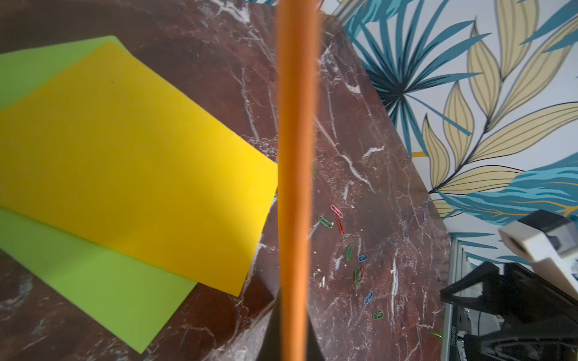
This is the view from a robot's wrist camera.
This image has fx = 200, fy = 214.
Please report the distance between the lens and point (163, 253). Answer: 169 mm, roughly.
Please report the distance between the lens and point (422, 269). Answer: 450 mm, roughly.
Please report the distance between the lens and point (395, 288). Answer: 365 mm, roughly.
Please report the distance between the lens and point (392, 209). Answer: 441 mm, roughly.
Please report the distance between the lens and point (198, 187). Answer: 202 mm, roughly.
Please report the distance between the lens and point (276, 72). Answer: 330 mm, roughly.
